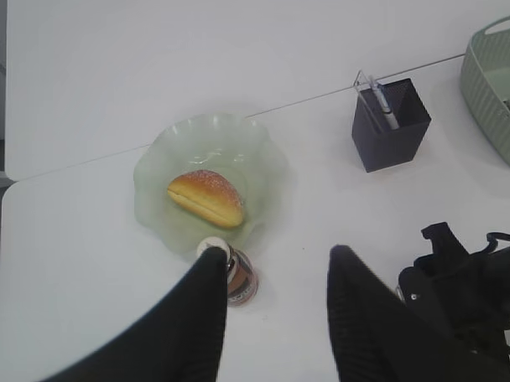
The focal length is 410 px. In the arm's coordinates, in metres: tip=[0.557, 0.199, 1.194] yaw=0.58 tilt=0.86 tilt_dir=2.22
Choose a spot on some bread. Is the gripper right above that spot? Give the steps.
Bread: pixel (205, 198)
Going straight down, the gripper lands at: (299, 360)
Error right in the picture ≈ -0.118 m
Error up in the picture ≈ 0.191 m
Picture right, in the arm's axes = (cos(yaw), sin(yaw)) = (cos(0.58), sin(0.58)) = (0.836, 0.548)
Picture up, in the arm's axes = (-sin(yaw), cos(yaw)) = (-0.548, 0.836)
Move = error right × picture right + error up × picture up = -0.118 × (0.836, 0.548) + 0.191 × (-0.548, 0.836) = (-0.203, 0.095) m
Goal = tip + move = (0.557, 0.199) + (-0.203, 0.095) = (0.354, 0.294) m
Distance to move = √((-0.203)² + 0.095²) = 0.224 m
Lined up (within 0.02 m)? 0.224 ≥ 0.02, so no
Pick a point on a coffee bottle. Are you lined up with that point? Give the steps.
Coffee bottle: pixel (241, 282)
Going straight down, the gripper lands at: (299, 360)
Error right in the picture ≈ -0.061 m
Error up in the picture ≈ 0.073 m
Picture right, in the arm's axes = (cos(yaw), sin(yaw)) = (cos(0.58), sin(0.58)) = (0.836, 0.548)
Picture up, in the arm's axes = (-sin(yaw), cos(yaw)) = (-0.548, 0.836)
Move = error right × picture right + error up × picture up = -0.061 × (0.836, 0.548) + 0.073 × (-0.548, 0.836) = (-0.091, 0.028) m
Goal = tip + move = (0.557, 0.199) + (-0.091, 0.028) = (0.466, 0.227) m
Distance to move = √((-0.091)² + 0.028²) = 0.095 m
Lined up (within 0.02 m)? 0.095 ≥ 0.02, so no
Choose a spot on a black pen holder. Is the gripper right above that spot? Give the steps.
Black pen holder: pixel (393, 134)
Going straight down, the gripper lands at: (299, 360)
Error right in the picture ≈ 0.127 m
Error up in the picture ≈ 0.255 m
Picture right, in the arm's axes = (cos(yaw), sin(yaw)) = (cos(0.58), sin(0.58)) = (0.836, 0.548)
Picture up, in the arm's axes = (-sin(yaw), cos(yaw)) = (-0.548, 0.836)
Move = error right × picture right + error up × picture up = 0.127 × (0.836, 0.548) + 0.255 × (-0.548, 0.836) = (-0.034, 0.283) m
Goal = tip + move = (0.557, 0.199) + (-0.034, 0.283) = (0.523, 0.482) m
Distance to move = √((-0.034)² + 0.283²) = 0.285 m
Lined up (within 0.02 m)? 0.285 ≥ 0.02, so no
